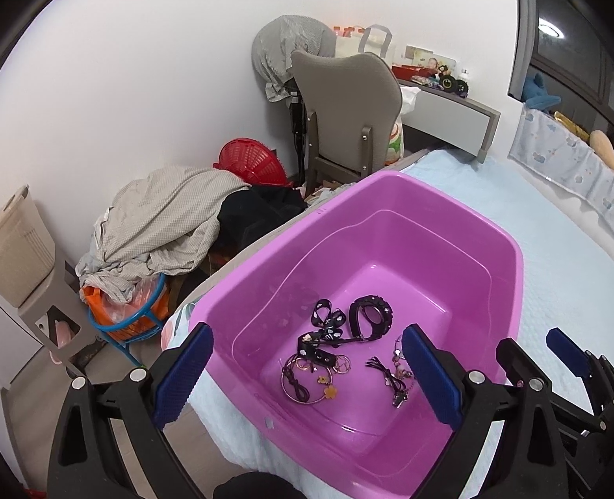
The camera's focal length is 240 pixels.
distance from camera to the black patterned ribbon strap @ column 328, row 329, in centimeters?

~33.8 centimeters

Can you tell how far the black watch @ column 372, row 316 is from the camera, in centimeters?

~36.6 centimeters

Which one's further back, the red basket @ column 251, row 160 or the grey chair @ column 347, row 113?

the red basket

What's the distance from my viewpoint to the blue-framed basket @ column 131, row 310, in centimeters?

~58.3 centimeters

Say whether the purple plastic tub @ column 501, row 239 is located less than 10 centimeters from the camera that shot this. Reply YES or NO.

NO

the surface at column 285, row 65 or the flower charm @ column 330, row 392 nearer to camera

the flower charm @ column 330, row 392

